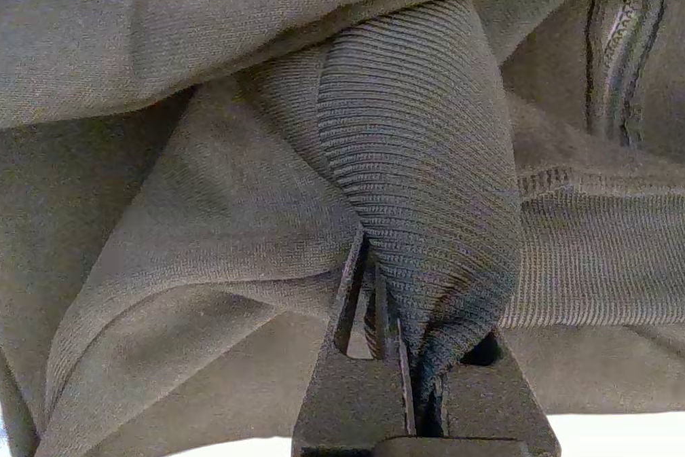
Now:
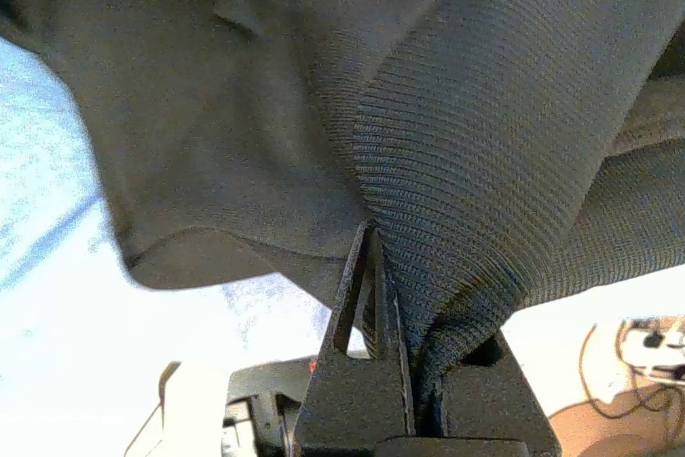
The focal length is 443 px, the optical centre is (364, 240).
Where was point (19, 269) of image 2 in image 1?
out of view
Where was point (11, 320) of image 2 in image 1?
out of view
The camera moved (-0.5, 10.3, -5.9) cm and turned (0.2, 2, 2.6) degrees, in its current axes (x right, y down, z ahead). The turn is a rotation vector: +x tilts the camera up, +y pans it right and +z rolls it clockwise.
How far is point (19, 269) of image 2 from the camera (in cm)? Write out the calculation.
In image 1: out of view, so can't triangulate
Depth ≈ 23.6 cm
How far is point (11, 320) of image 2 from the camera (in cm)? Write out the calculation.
In image 1: out of view, so can't triangulate
Depth ≈ 24.3 cm
